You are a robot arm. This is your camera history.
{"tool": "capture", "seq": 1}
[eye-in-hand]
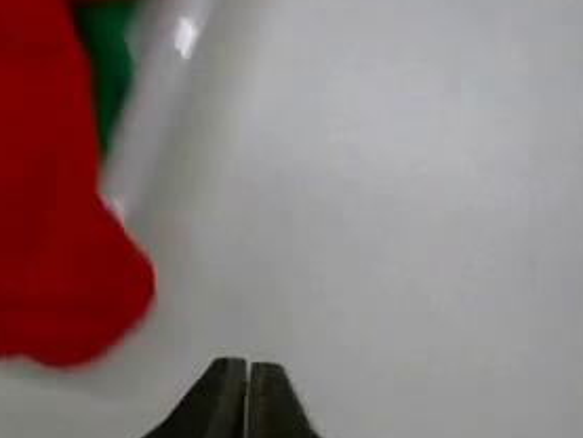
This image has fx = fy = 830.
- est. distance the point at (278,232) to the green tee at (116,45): 10.7 cm.
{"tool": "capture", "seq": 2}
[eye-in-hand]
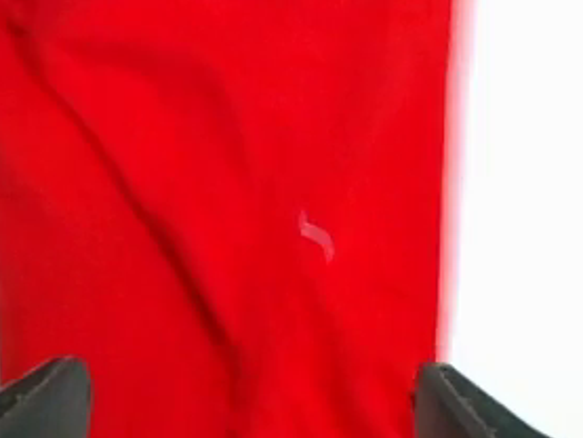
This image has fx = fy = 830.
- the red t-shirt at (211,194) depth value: 34.5 cm.
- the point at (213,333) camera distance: 34.8 cm.
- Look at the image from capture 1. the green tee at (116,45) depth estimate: 33.1 cm.
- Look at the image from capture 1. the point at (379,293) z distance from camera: 37.6 cm.
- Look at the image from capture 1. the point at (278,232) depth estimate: 37.5 cm.
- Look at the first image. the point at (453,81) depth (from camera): 38.2 cm.
